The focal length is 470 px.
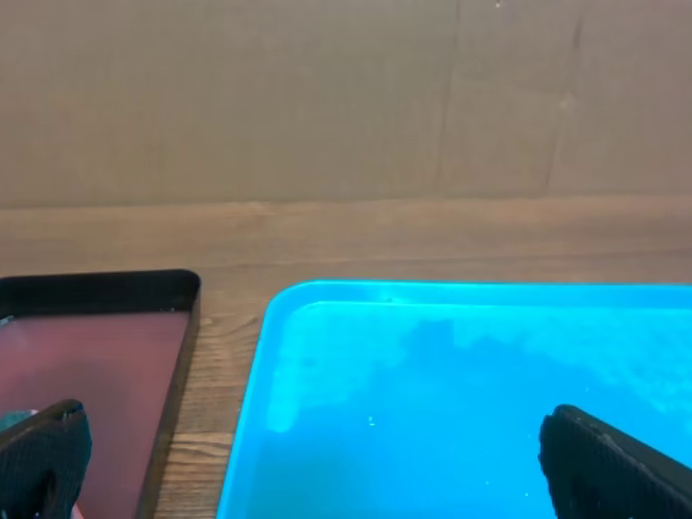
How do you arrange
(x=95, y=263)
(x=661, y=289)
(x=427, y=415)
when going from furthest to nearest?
(x=95, y=263)
(x=661, y=289)
(x=427, y=415)

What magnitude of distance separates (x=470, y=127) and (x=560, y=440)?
55.1 centimetres

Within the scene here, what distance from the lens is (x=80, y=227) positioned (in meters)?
0.539

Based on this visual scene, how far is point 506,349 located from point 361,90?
35.4 cm

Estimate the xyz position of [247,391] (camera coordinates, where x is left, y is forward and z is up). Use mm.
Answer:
(64, 299, -85)

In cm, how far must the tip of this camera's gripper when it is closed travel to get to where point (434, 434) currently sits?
22.0

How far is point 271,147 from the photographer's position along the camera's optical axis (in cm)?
58.8

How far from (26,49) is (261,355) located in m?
0.475

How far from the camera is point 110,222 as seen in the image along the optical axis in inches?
21.56

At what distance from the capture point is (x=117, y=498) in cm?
24.6

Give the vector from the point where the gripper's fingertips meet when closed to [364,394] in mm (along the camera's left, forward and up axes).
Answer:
(-18, 225, -58)

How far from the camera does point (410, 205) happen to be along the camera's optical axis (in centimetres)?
60.1

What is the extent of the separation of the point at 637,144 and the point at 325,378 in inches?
20.97

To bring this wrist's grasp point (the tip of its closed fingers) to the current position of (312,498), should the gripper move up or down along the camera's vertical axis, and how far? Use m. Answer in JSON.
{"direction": "down", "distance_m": 0.096}

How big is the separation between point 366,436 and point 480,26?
1.547ft

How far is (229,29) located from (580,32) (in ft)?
1.316

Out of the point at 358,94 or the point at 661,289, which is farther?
the point at 358,94

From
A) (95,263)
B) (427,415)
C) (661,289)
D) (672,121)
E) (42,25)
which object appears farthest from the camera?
(672,121)

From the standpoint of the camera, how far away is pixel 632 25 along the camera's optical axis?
551 millimetres

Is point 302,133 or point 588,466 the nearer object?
point 588,466

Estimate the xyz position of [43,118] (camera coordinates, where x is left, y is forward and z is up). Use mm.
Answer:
(373, 553, 174)

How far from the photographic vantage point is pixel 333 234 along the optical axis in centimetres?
52.7

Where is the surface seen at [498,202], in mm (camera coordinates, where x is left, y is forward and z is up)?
(-192, 606, 72)

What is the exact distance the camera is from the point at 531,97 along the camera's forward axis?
1.905 ft

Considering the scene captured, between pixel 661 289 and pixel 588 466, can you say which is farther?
pixel 661 289

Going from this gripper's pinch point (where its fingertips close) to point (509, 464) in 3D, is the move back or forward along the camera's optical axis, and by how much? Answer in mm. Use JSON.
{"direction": "forward", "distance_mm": 180}

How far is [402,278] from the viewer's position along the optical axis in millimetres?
451
